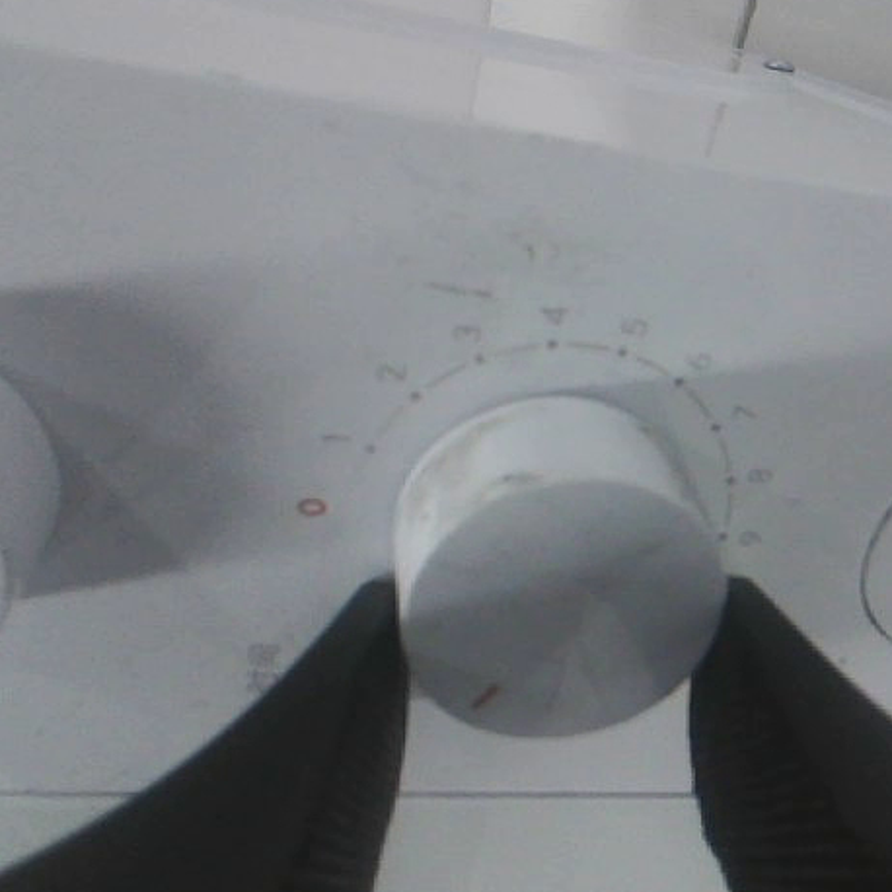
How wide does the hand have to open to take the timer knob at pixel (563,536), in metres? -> ~0.035 m
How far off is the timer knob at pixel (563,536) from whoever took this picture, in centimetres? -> ~10.2 cm
